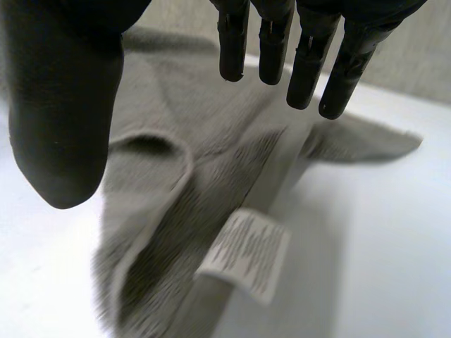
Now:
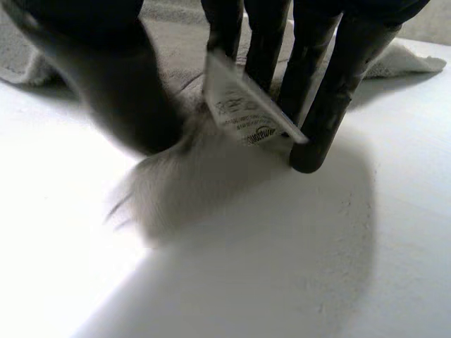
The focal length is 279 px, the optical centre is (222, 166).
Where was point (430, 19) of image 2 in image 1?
[418, 77]
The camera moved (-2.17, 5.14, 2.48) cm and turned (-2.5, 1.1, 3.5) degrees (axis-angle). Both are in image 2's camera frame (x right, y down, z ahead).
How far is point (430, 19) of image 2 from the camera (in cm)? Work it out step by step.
In image 1: (418, 77)
Lens distortion: small
Corrected for the turn = (418, 77) rotated by (2.5, -1.1, -3.5) degrees = (407, 53)
Parallax in y = 53 - 19 = 34 px
Pixels from centre = 53 - 166 = -113 px
Depth = (focal length · move down - pixels from centre · move ahead) / parallax = (279 · 5.14 - (-113) · 2.48) / 34 = (1434.06 - (-280.24)) / 34 = 1714.3 / 34 = 50.4 cm
